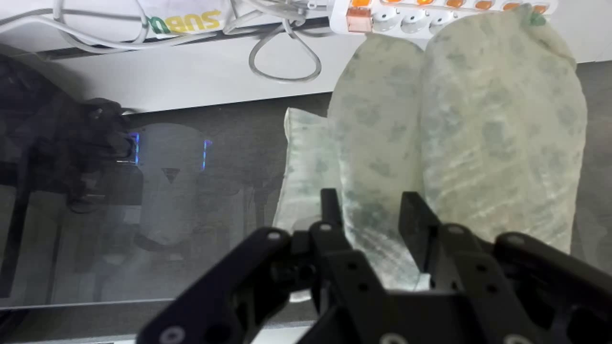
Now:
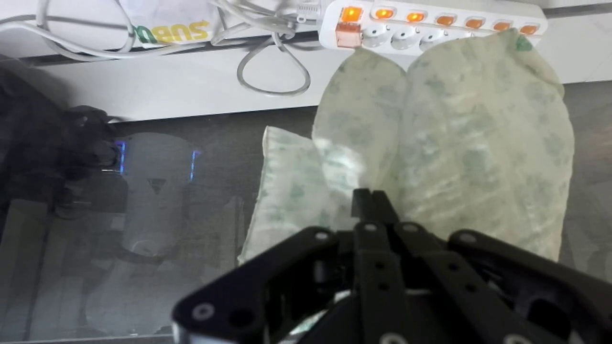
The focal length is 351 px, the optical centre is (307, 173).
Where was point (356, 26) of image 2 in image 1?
[366, 11]
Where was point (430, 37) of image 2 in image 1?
[439, 20]
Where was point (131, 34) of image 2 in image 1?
[144, 25]
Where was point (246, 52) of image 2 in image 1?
[257, 40]
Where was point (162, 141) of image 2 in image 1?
[174, 131]
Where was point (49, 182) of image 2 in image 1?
[67, 173]
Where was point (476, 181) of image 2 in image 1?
[494, 151]
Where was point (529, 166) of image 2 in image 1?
[544, 137]
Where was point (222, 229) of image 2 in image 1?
[236, 216]
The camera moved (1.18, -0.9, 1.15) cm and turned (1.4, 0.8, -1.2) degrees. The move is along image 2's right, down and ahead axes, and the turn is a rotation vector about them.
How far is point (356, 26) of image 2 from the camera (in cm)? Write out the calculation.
In image 1: (366, 11)
Lens distortion: small
Without the rotation = (366, 11) rotated by (-1.4, -0.8, 1.2) degrees = (364, 23)
Shift in x = 364 - 356 = 8 px, too small to triangulate
Depth ≈ 44.8 cm
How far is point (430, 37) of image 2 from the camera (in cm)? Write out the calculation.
In image 1: (439, 20)
Lens distortion: small
Without the rotation = (439, 20) rotated by (-1.4, -0.8, 1.2) degrees = (435, 34)
Shift in x = 435 - 430 = 5 px, too small to triangulate
Depth ≈ 47.7 cm
